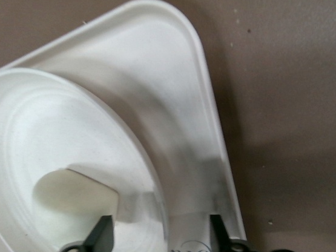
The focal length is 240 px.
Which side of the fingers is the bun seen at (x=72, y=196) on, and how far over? About 6.2 cm to the left, I think.
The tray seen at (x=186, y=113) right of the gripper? Yes.
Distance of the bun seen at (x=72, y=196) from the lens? About 16.4 cm from the camera.
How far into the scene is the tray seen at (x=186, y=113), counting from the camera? 14.3 cm, roughly.
